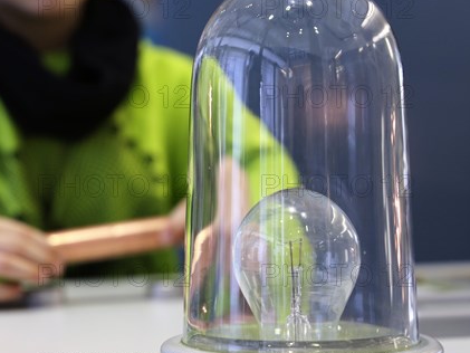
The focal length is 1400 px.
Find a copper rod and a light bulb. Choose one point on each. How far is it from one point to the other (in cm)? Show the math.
Copper rod: pixel (114, 239), depth: about 128.1 cm
Light bulb: pixel (296, 265), depth: about 67.6 cm
Difference across the image: about 10.2 cm
Depth difference = 128.1 - 67.6 = 60.5 cm
Distance = sqrt(difference across the image^2 + depth difference^2) = sqrt(10.2^2 + 60.5^2) = 61.4 cm
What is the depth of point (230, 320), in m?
0.684
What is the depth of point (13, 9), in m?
1.644
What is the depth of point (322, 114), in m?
0.716
